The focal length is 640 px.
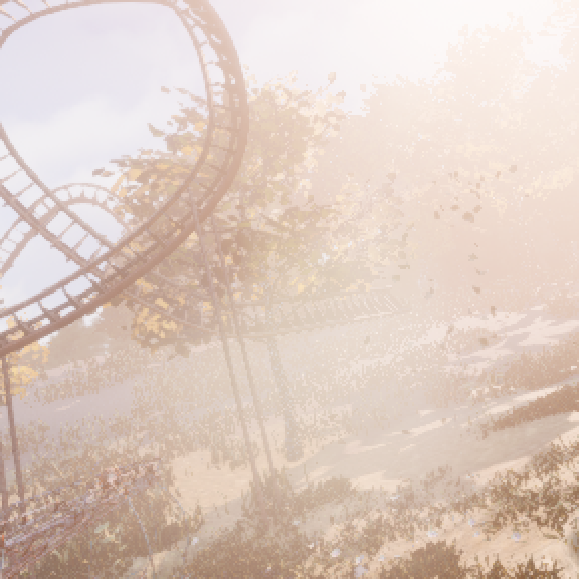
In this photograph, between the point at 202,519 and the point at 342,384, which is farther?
the point at 342,384

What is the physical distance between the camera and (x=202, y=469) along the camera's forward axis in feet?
130

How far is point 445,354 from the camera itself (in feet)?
154

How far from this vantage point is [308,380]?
5337 centimetres

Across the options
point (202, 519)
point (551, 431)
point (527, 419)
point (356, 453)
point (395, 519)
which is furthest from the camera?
point (356, 453)

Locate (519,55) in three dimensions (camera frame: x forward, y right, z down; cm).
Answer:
(5831, 2284, -2306)

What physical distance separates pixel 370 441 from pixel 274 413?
1158cm

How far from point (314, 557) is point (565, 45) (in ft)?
164

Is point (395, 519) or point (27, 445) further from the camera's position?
point (27, 445)

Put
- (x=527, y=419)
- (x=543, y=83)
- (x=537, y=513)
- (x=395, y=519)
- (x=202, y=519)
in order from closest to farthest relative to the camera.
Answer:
(x=537, y=513), (x=395, y=519), (x=527, y=419), (x=202, y=519), (x=543, y=83)

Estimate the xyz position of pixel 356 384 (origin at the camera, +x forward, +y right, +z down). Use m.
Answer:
(46.95, 5.00, 6.27)

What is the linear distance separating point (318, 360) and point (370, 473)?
34.8 metres

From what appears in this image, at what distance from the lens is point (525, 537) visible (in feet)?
48.4

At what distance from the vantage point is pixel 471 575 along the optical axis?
1403 centimetres

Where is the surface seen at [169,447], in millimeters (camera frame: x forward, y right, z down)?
(43692, -6766, 8975)

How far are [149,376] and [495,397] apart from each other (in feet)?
140

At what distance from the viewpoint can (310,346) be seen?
236 ft

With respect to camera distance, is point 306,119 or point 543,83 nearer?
point 306,119

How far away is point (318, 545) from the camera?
19891mm

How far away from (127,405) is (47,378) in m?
24.1

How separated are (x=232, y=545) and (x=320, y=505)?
2878 mm

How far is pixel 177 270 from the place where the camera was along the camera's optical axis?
39362mm

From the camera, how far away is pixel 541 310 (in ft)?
173
